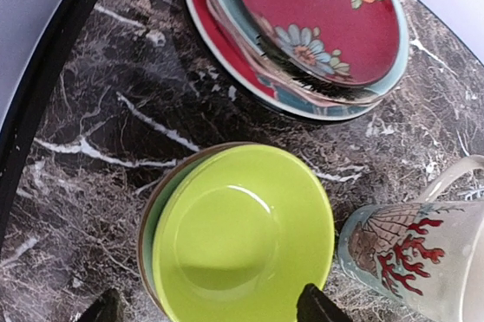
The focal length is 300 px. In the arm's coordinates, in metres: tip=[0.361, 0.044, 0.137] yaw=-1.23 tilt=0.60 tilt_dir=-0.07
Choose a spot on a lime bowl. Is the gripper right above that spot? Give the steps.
Lime bowl: at (238, 240)
Where the gripper would land: (177, 256)
Offset right in the image ≈ 0.041 m
Offset up in the image ≈ 0.006 m
Image right, in the arm's axes = (cos(yaw), sin(yaw)) = (cos(-1.23), sin(-1.23)) = (0.334, -0.942)
Image up, in the arm's axes = (-sin(yaw), cos(yaw)) = (0.942, 0.334)
Move = offset right * image right + offset up * image up = 0.041 * (0.334, -0.942) + 0.006 * (0.942, 0.334) = (0.019, -0.037) m
New position = tip + move = (0.361, 0.044) + (0.019, -0.037) = (0.380, 0.007) m
Distance to move = sqrt(0.019^2 + (-0.037)^2) = 0.042 m
Lined up (within 0.02 m)? 0.042 >= 0.02, so no
